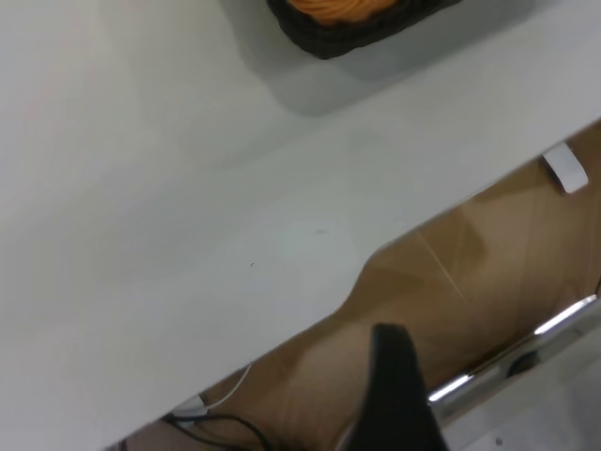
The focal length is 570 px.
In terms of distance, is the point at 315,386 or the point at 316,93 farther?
the point at 315,386

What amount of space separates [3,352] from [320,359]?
800mm

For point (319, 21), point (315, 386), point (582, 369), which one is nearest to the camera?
point (319, 21)

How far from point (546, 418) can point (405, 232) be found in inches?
12.30

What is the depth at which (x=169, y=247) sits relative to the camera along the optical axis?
0.453 meters

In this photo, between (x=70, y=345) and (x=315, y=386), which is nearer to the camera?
(x=70, y=345)

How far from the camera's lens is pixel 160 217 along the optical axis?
0.459 metres

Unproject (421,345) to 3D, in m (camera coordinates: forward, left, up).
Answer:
(1.188, -0.235, -0.233)

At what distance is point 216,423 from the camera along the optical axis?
1137 mm

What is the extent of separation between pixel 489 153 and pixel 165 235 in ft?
0.885

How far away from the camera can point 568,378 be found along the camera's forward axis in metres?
0.628

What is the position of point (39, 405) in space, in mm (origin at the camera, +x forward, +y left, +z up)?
(423, 194, -126)

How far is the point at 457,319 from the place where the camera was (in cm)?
120.6

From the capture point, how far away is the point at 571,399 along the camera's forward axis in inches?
24.43

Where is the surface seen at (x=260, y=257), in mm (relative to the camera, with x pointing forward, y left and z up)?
(450, 36, -20)

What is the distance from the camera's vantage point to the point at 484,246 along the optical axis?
1.249 meters

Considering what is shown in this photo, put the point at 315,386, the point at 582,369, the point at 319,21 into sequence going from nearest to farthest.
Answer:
the point at 319,21
the point at 582,369
the point at 315,386

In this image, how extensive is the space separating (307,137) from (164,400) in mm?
233

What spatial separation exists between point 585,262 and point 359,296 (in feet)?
1.634

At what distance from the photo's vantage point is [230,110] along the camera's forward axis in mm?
481

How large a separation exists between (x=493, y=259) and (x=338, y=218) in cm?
87.3

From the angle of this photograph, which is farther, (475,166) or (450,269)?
(450,269)

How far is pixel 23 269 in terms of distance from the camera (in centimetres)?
44.8
